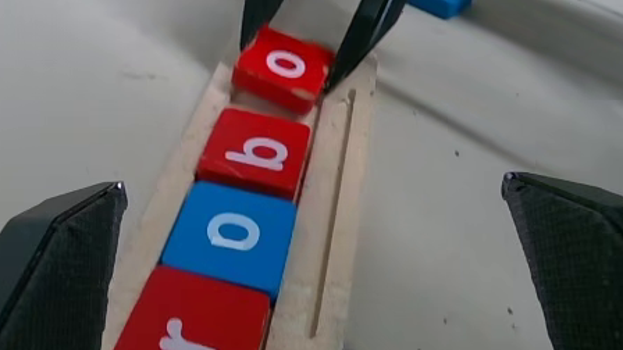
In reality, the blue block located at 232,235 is 3.2 cm wide.
